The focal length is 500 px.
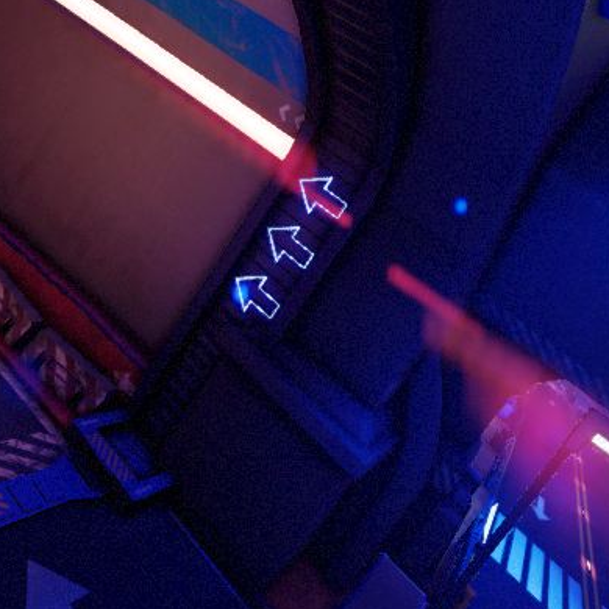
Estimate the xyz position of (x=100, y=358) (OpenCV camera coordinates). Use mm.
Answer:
(-5330, 1312, 14475)

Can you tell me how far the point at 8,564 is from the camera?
9749 millimetres

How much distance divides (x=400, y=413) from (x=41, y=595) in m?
7.51

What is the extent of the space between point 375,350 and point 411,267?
6.40ft

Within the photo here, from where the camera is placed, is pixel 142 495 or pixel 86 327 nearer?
pixel 142 495

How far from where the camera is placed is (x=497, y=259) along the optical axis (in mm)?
11206

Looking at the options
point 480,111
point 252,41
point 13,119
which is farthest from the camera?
point 13,119

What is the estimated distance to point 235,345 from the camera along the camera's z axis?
1175 cm

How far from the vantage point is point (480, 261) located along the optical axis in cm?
1004

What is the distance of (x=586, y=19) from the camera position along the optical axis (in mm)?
5573

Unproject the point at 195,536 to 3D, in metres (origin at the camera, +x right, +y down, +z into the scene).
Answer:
(-2.31, 5.07, 12.32)

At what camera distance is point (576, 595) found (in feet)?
64.4

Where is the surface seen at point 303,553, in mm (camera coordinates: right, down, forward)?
(99, 6061, 13364)

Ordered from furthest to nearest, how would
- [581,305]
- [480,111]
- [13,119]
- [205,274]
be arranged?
[13,119] → [205,274] → [581,305] → [480,111]

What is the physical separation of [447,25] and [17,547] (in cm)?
1152

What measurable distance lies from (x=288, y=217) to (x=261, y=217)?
633 millimetres

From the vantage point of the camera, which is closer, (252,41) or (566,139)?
(566,139)

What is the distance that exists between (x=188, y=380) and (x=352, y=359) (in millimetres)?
4418

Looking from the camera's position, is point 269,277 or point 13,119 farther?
point 13,119

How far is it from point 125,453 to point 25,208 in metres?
8.27

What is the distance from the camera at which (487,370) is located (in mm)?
13000

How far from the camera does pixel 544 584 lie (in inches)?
746

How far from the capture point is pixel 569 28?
5.65 metres
